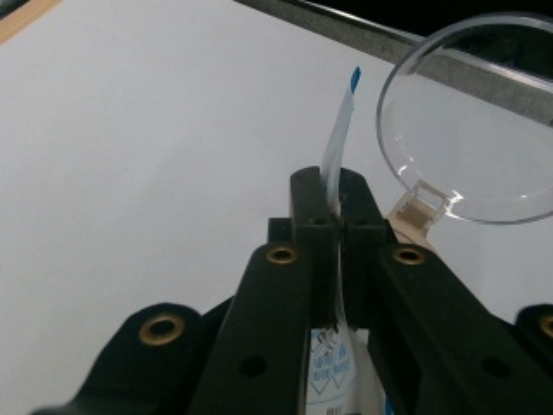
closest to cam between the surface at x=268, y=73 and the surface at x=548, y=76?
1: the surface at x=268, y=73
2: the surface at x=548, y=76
2
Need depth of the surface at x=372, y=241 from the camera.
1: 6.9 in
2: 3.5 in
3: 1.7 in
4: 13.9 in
2
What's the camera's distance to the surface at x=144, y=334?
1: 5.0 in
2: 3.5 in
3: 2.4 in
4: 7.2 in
3
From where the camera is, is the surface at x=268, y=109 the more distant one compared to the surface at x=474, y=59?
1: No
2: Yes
2
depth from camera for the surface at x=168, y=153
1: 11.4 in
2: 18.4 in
1
